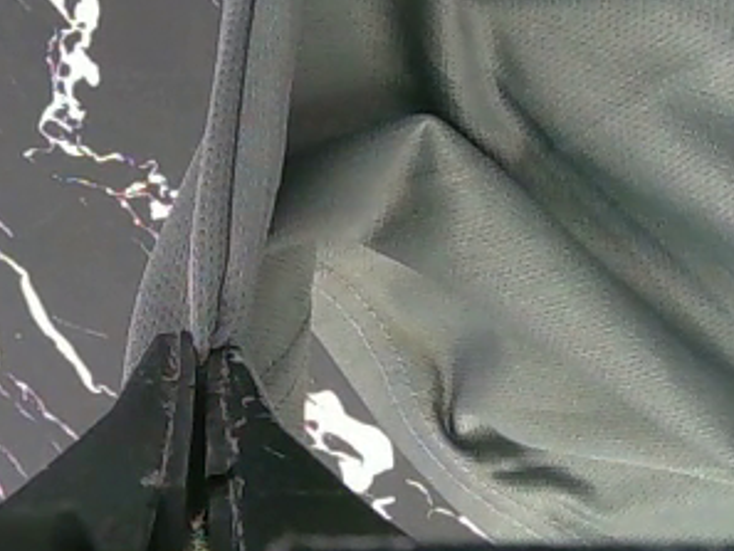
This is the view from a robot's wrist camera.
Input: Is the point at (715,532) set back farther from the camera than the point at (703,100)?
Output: Yep
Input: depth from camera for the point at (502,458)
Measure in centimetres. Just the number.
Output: 25.5
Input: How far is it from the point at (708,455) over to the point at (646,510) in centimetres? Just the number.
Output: 3.1
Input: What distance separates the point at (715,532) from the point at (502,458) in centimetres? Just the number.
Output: 5.1
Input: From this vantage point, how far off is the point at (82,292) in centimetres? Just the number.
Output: 30.7
